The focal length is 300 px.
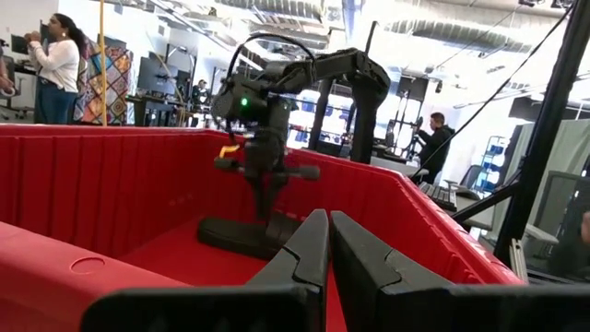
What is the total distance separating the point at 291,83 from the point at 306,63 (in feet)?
0.173

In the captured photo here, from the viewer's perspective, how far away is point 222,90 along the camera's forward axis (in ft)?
1.585

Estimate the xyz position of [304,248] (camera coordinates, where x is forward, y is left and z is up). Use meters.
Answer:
(0.075, -0.002, -0.020)

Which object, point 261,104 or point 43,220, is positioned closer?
point 43,220

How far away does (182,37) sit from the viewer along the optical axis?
5871 mm

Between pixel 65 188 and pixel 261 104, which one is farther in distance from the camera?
pixel 261 104

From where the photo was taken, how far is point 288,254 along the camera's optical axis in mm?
72

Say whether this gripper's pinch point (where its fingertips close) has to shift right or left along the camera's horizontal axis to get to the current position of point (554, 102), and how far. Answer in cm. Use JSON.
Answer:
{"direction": "right", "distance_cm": 56.6}

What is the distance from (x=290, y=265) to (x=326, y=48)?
6.190 meters

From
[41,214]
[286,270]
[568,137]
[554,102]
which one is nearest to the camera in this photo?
[286,270]

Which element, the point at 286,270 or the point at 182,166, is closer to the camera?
the point at 286,270

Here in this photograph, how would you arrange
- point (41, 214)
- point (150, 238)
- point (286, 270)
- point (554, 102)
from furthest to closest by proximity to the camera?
point (554, 102), point (150, 238), point (41, 214), point (286, 270)

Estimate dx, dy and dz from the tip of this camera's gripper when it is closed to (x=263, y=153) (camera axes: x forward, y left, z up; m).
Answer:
(0.365, 0.065, 0.044)

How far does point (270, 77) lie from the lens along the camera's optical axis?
1.653 feet

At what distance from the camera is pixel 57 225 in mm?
312

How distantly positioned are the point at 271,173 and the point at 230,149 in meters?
0.086

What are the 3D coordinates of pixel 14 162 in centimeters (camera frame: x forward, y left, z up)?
(26.2, 25.2, 0.6)

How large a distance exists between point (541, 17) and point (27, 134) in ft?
16.396

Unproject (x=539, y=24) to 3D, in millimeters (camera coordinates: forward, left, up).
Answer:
(3662, -3002, 1793)

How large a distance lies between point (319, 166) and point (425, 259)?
31.6cm

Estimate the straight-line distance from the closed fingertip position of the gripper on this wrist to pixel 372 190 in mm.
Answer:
458

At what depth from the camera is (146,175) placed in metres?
0.431

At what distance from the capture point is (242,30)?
5.906 m

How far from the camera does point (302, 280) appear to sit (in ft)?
0.196

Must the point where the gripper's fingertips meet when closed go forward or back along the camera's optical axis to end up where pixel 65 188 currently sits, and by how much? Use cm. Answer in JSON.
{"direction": "forward", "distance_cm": 20.5}

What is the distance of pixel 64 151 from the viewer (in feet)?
1.008
